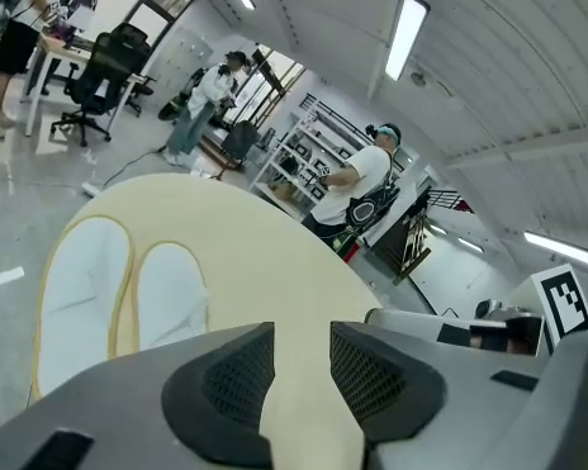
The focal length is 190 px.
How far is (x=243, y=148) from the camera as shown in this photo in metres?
2.360

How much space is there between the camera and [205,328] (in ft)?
0.994

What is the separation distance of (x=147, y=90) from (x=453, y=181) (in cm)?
720.2

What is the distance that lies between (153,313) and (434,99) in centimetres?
421.1

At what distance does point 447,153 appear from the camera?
350.5cm

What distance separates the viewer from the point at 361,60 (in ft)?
9.389

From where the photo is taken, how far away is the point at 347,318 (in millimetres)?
623

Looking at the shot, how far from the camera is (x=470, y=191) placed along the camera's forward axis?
3647 millimetres

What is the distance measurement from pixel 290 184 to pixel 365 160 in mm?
2652

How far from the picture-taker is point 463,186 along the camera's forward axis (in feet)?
12.100

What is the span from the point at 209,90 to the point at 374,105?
142.56 inches

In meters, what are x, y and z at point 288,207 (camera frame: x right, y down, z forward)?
(-0.123, -0.596, 4.088)

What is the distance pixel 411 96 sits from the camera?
285.2 centimetres

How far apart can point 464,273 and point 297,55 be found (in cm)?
900.7

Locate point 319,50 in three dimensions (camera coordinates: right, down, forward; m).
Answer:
(0.549, -4.303, 3.403)

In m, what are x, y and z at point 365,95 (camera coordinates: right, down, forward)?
(1.660, -3.302, 3.775)

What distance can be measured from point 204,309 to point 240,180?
13.719 ft

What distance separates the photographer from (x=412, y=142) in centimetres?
380.1
